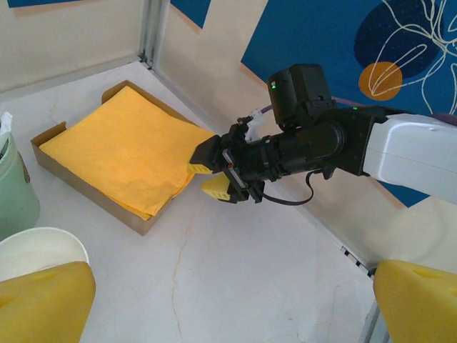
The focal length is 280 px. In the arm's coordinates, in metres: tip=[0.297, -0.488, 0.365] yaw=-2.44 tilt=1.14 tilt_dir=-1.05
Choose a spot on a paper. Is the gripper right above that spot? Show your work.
Paper: at (121, 143)
Where the gripper would land: below the image
Offset right in the image ≈ -0.085 m
Offset up in the image ≈ 0.294 m
Image right, in the arm's axes = (cos(yaw), sin(yaw)) = (cos(-2.44), sin(-2.44)) = (-0.764, -0.645)
Image up, in the arm's axes = (-sin(yaw), cos(yaw)) = (0.645, -0.764)
Move = offset right × image right + offset up × image up = -0.085 × (-0.764, -0.645) + 0.294 × (0.645, -0.764) = (0.255, -0.170) m
Target = tip + move = (0.297, -0.488) + (0.255, -0.170) = (0.552, -0.658) m
Distance to move = √(0.255² + (-0.170)²) = 0.306 m
Lined up (within 0.02 m)? 0.306 ≥ 0.02, so no
